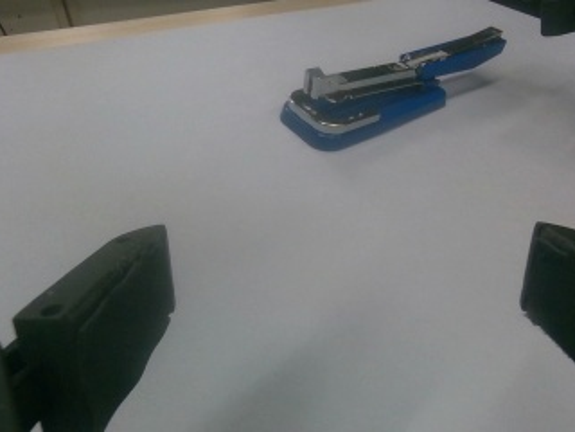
**Question:** Can you tell how far the stapler at (374, 96) is from the camera, in centimeters?
**Answer:** roughly 27.3cm

**Question:** Compute the depth of the spot at pixel (354, 357) in camera coordinates. In centimeters, please.
**Answer:** roughly 15.6cm

**Question:** Estimate the true distance between the spot at pixel (236, 89) and the spot at pixel (441, 306). In centimeters, please.
**Answer:** roughly 22.1cm

**Question:** The spot at pixel (236, 89) is how far from the camera, in centimeters?
**Answer:** roughly 30.5cm

